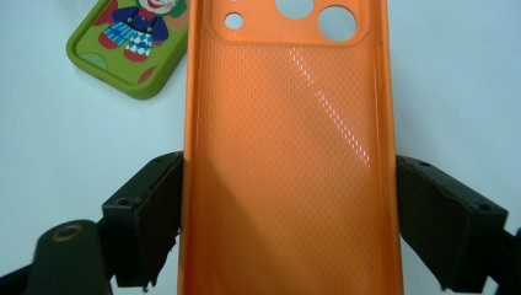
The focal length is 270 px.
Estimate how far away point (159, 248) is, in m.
0.070
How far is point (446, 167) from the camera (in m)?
0.165
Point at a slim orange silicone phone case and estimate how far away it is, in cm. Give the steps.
Position in the image: (290, 230)
Endpoints: (186, 147), (393, 147)
Span in the image = 393 - 186 = 207 px
True span ~ 6.6 cm
Depth = focal length * true span / span in the image = 270 * 6.6 / 207 = 8.6 cm
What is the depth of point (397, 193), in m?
0.082
